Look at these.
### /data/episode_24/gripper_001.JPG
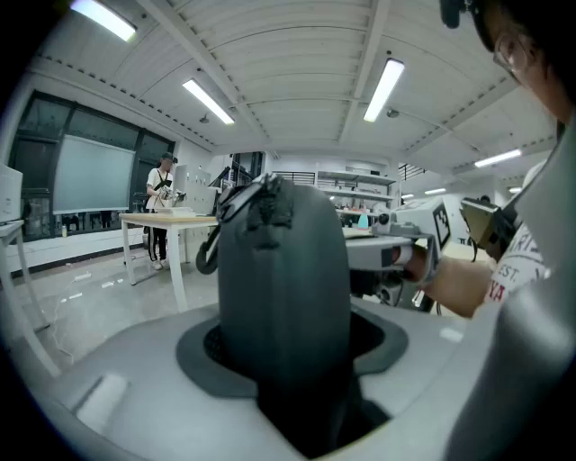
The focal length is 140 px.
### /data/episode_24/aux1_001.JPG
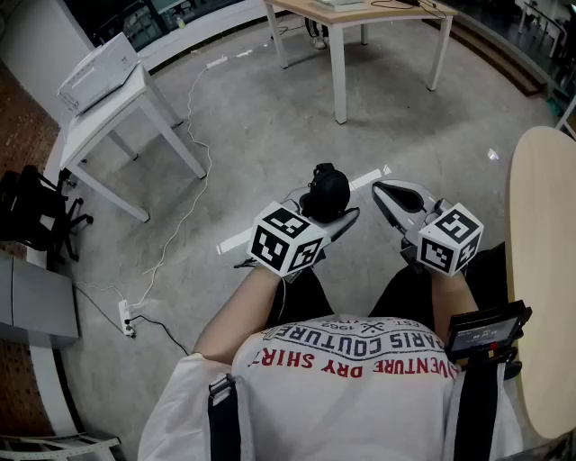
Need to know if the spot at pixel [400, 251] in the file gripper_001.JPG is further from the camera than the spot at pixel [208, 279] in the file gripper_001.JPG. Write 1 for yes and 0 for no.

0

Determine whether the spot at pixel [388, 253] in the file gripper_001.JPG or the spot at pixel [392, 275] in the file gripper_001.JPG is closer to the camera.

spot at pixel [388, 253] in the file gripper_001.JPG

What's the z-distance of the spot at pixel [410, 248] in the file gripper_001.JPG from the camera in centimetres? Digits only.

12.1

